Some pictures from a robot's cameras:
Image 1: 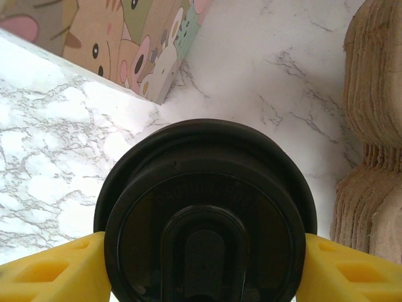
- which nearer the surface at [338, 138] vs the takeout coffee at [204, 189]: The takeout coffee at [204, 189]
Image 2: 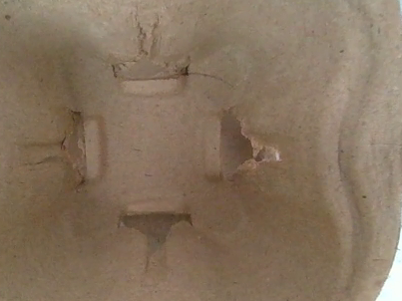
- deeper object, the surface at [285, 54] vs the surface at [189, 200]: The surface at [189, 200]
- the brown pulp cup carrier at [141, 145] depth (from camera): 0.127m
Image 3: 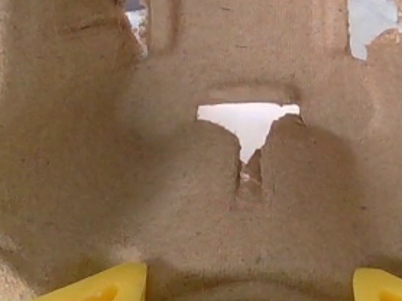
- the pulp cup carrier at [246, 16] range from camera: 0.114m
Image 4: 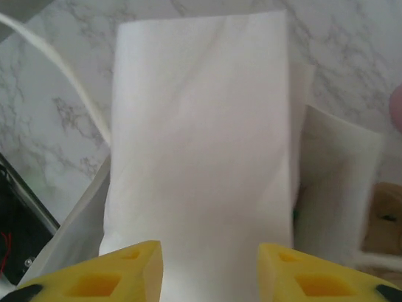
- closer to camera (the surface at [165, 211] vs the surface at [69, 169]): The surface at [165, 211]
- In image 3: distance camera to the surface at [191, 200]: 0.099m
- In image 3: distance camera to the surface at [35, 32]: 0.090m
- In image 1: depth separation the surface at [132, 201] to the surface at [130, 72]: 0.021m
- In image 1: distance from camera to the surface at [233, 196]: 0.080m
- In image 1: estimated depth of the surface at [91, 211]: 0.210m
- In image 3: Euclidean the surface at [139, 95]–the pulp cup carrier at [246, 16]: 0.027m
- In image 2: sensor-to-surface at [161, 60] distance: 0.118m
